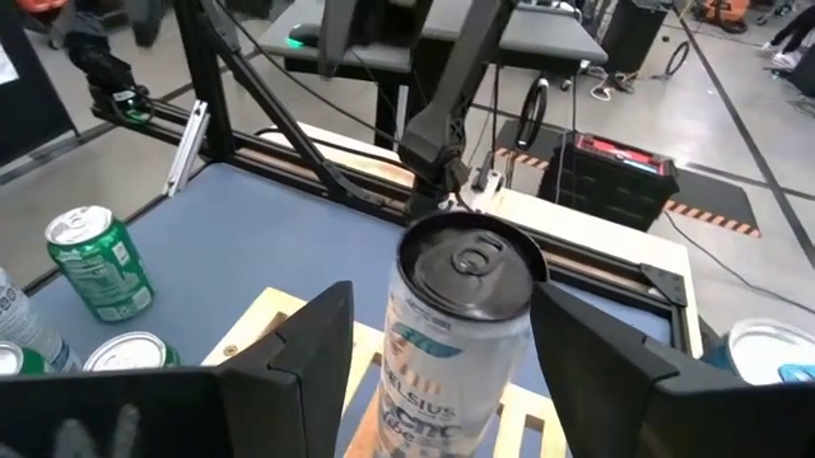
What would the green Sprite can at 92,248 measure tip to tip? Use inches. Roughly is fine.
I'd say 5 inches.

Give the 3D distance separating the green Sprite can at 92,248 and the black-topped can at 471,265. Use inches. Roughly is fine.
About 16 inches, straight-line.

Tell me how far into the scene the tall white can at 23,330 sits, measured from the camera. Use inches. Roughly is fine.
The depth is 13 inches.

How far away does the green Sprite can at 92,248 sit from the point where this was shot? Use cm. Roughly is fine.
I'd estimate 39 centimetres.

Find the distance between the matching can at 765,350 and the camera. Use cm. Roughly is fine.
About 15 centimetres from the camera.

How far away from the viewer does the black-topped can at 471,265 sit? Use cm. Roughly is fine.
It's roughly 14 centimetres from the lens.

